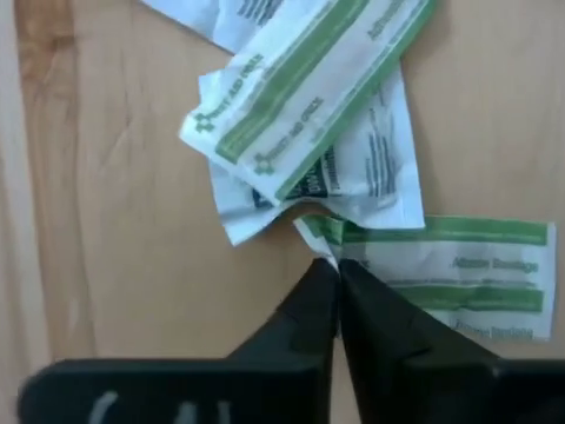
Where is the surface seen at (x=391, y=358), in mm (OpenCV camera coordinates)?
(17, 23, 60)

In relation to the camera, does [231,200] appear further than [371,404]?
Yes

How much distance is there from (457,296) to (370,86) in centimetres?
6.3

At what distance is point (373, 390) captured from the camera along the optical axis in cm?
7.0

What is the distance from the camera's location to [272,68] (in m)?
0.096

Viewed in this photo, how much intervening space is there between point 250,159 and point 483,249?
70mm

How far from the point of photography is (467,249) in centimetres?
10.5

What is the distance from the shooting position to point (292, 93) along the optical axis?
97 millimetres

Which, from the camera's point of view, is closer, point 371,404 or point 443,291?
point 371,404

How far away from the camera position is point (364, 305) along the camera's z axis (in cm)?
7.5

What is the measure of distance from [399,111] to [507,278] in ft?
0.186

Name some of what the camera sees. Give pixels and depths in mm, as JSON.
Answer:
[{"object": "green-and-white strip", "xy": [454, 273], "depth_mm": 105}]

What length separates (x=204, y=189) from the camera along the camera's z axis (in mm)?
108

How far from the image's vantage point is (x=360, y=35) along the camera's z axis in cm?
9.7

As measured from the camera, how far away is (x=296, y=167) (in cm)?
9.8

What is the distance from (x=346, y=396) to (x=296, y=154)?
0.072 metres

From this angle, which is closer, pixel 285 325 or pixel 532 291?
pixel 285 325

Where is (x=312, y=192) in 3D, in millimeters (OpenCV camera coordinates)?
(8, -5, 103)
